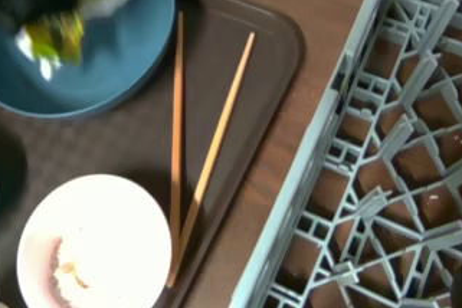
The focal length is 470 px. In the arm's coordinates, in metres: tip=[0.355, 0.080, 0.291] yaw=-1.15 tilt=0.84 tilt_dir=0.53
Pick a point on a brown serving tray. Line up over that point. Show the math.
Brown serving tray: at (35, 151)
Going straight down, the gripper lands at: (265, 306)
Offset right in the picture ≈ -0.211 m
Offset up in the picture ≈ 0.134 m
Picture right, in the arm's axes = (cos(yaw), sin(yaw)) = (cos(-1.15), sin(-1.15)) = (0.408, -0.913)
Picture up, in the arm's axes = (-sin(yaw), cos(yaw)) = (0.913, 0.408)
Move = offset right · picture right + offset up · picture up = -0.211 · (0.408, -0.913) + 0.134 · (0.913, 0.408) = (0.036, 0.247) m
New position = tip + move = (0.355, 0.080) + (0.036, 0.247) = (0.391, 0.327) m
Length of the move = √(0.036² + 0.247²) = 0.250 m
Lined up before the move (within 0.02 m)? 0.250 ≥ 0.02, so no
